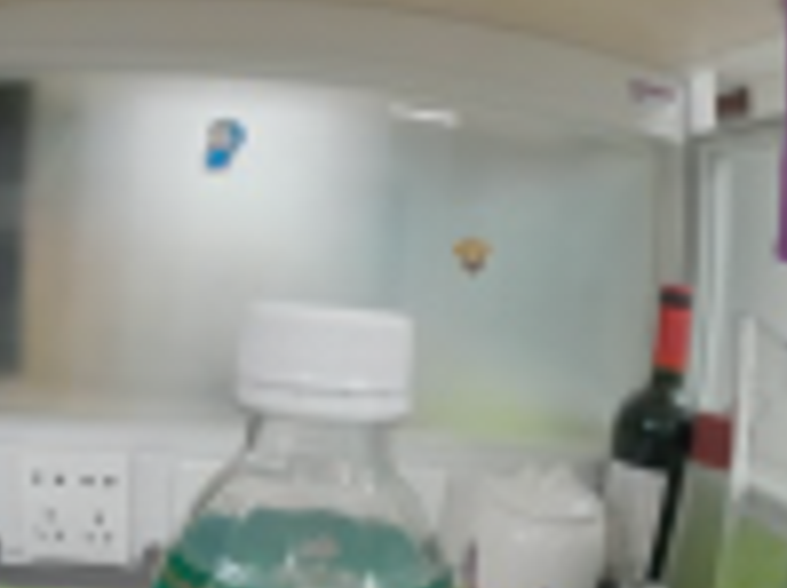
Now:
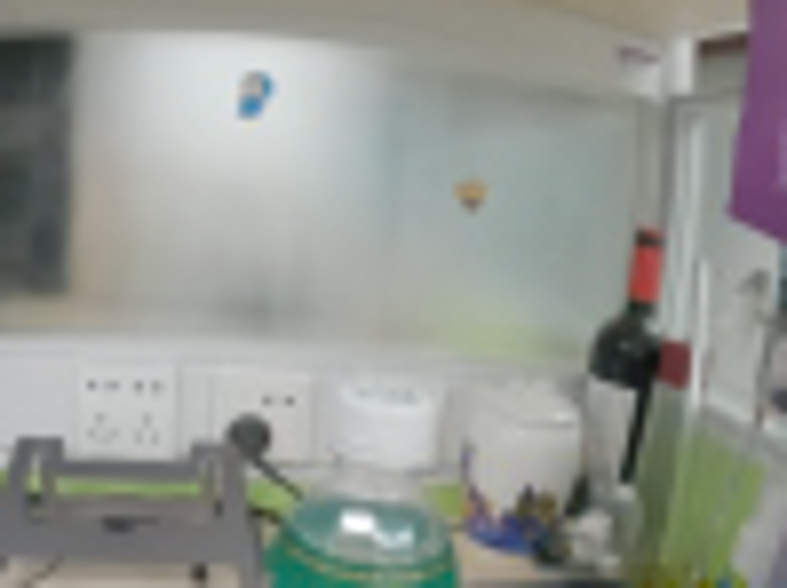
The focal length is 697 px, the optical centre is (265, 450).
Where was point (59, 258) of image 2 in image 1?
[10, 335]
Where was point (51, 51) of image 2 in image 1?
[3, 101]
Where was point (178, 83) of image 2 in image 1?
[139, 132]
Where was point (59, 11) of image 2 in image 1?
[10, 56]
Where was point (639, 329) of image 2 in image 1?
[667, 403]
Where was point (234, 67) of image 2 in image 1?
[200, 113]
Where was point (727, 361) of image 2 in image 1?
[773, 433]
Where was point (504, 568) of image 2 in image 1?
out of view
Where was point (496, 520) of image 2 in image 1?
out of view
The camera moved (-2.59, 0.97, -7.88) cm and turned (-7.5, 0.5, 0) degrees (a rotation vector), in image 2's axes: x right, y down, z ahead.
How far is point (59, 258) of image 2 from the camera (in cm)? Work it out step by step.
Match in image 1: (10, 335)
Lens distortion: too large to triangulate
Depth by eye ≈ 55.3 cm
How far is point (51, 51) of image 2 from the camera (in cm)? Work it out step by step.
Match in image 1: (3, 101)
Lens distortion: too large to triangulate
Depth by eye ≈ 48.2 cm
